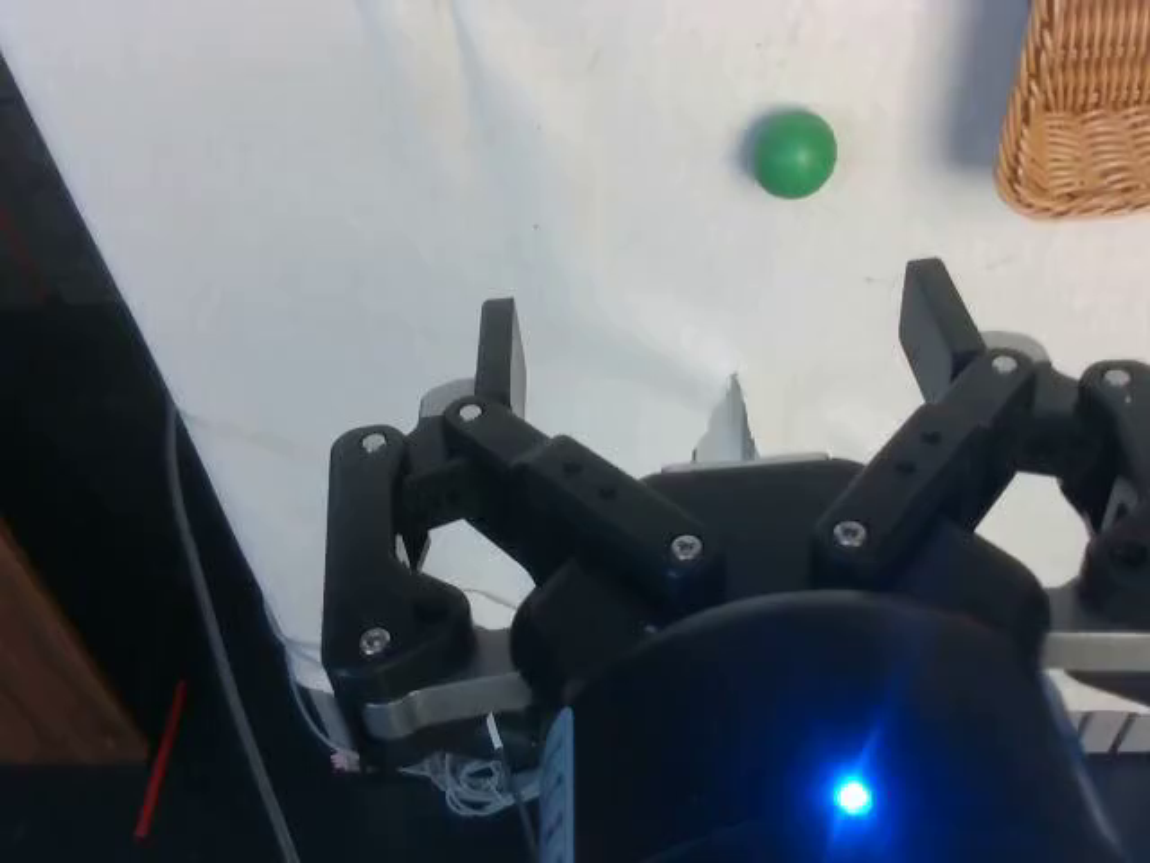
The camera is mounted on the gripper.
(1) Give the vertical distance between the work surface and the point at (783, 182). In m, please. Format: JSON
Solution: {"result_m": 0.037}
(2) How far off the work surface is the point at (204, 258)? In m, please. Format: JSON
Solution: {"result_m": 0.000}
